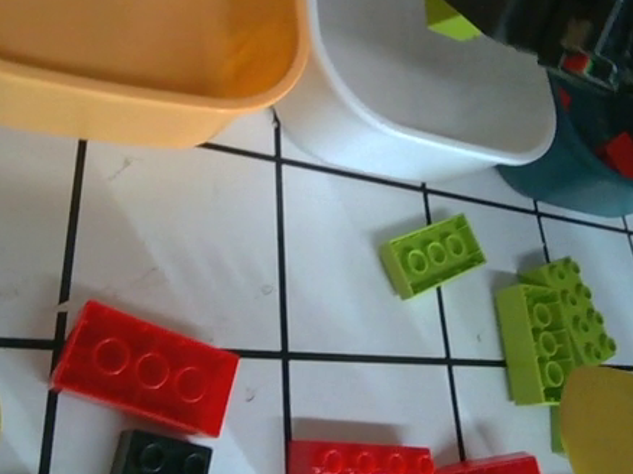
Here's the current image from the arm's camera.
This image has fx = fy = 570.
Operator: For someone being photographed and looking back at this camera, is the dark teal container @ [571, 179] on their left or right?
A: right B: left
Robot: B
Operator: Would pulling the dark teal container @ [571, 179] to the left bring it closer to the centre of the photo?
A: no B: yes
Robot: B
